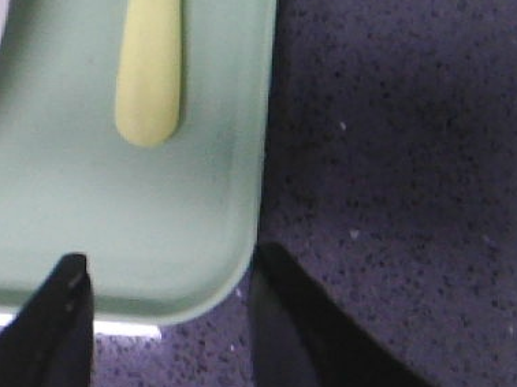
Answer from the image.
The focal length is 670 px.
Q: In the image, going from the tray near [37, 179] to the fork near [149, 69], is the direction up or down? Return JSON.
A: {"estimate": "up"}
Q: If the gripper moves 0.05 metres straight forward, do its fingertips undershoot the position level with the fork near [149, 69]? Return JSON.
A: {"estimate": true}
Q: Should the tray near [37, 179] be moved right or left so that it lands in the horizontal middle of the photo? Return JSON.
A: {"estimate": "right"}
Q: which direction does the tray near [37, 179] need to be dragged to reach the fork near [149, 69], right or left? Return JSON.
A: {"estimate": "right"}
